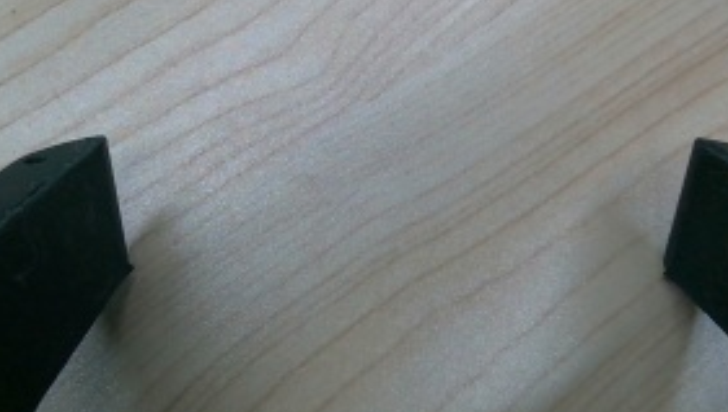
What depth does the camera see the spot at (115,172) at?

101 millimeters.

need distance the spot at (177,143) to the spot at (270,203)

21 millimeters.

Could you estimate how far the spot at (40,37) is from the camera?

110 millimeters.

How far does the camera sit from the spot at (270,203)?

100 millimeters.

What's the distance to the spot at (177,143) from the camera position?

103 millimeters.

